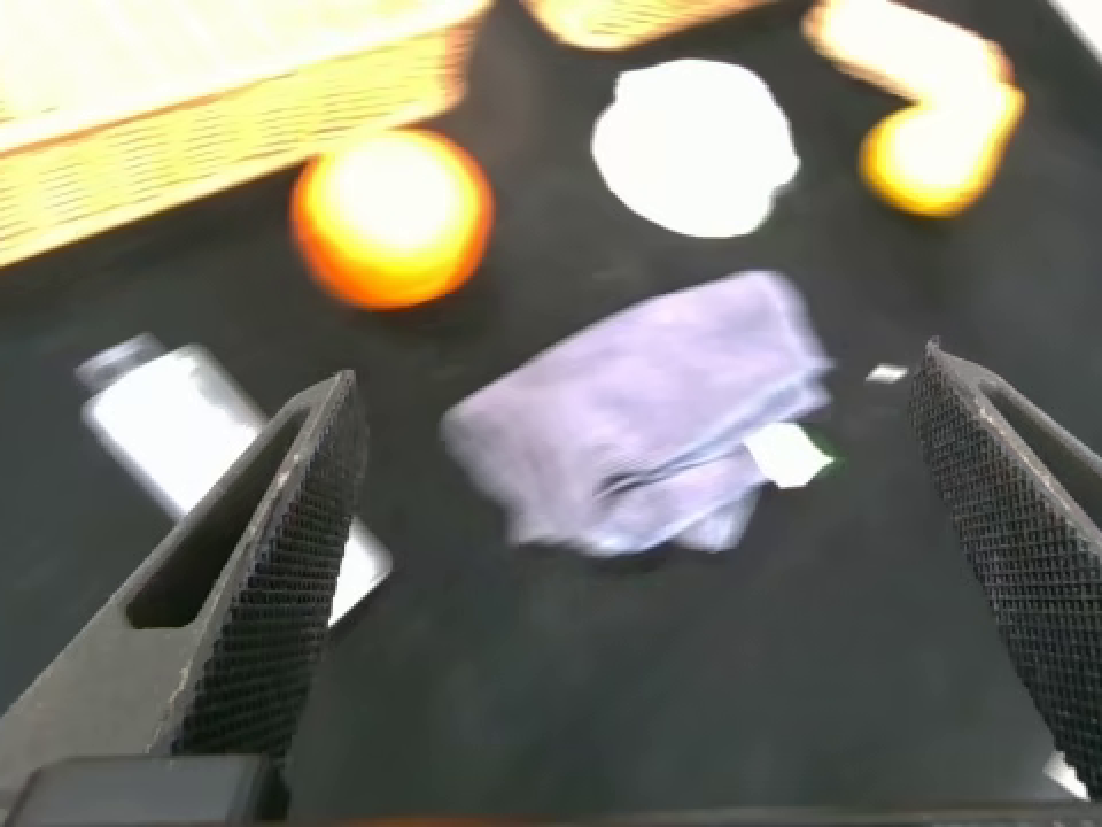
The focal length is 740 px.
If you nudge a selection box from the small white tag near <784, 449> to the orange near <391, 198> on this image using arrow keys, do you press right or left?
[A] left
[B] right
Answer: [A]
If only the right half of the picture were blacked out, would the small white tag near <784, 449> be mostly blacked out too?
[A] yes
[B] no
Answer: [A]
